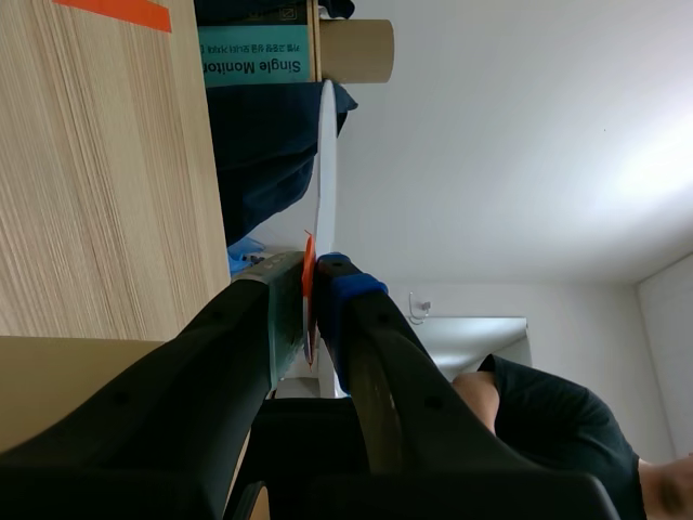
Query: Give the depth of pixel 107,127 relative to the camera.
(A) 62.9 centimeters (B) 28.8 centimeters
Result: (B)
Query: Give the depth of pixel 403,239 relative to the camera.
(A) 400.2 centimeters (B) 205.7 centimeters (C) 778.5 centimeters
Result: (B)
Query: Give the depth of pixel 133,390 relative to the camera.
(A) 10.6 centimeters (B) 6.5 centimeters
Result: (B)
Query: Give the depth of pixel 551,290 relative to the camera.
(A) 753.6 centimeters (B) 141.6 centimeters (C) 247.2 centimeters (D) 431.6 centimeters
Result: (C)
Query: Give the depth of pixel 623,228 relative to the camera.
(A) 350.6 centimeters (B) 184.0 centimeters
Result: (B)
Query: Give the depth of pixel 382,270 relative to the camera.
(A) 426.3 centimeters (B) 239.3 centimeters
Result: (B)
